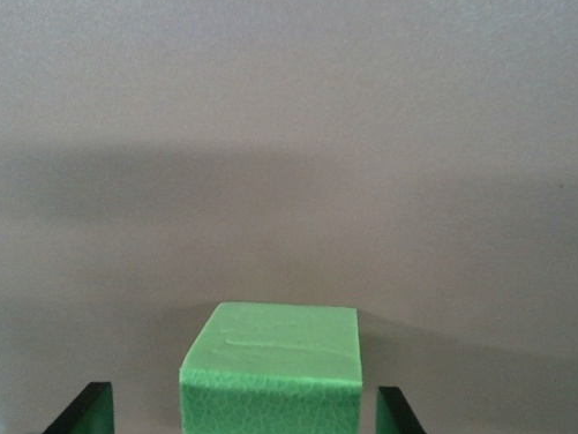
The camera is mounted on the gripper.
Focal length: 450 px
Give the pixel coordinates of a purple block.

not in view

